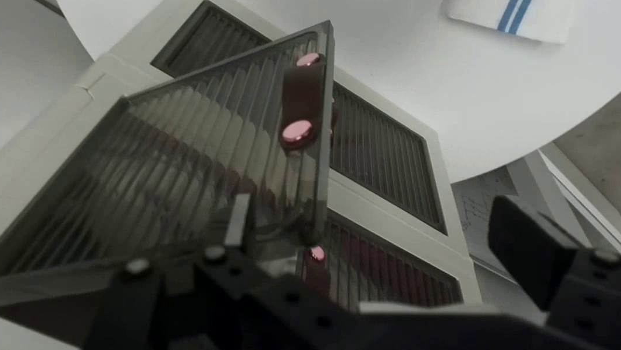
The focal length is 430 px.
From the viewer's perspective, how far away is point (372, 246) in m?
0.422

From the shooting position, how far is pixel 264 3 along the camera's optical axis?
0.621 meters

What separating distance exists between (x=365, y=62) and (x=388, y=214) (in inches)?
11.41

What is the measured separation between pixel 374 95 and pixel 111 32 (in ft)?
1.437

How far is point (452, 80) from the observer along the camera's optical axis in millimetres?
662

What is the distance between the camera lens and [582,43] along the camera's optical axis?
1.981ft

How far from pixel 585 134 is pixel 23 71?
5.476ft

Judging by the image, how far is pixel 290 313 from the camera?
0.290 feet

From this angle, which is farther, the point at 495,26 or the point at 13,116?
the point at 13,116

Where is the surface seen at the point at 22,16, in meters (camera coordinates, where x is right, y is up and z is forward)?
(-0.573, 0.317, 0.818)

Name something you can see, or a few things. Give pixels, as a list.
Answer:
- brown strap handle (302,95)

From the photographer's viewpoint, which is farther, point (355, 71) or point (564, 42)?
point (355, 71)

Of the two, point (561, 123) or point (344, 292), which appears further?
point (561, 123)

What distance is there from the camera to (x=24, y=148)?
0.281m

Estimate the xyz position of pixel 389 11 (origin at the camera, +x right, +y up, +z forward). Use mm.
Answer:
(113, 233, 607)

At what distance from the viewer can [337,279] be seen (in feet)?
1.237

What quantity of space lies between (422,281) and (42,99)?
694 millimetres

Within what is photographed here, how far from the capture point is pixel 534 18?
557 millimetres
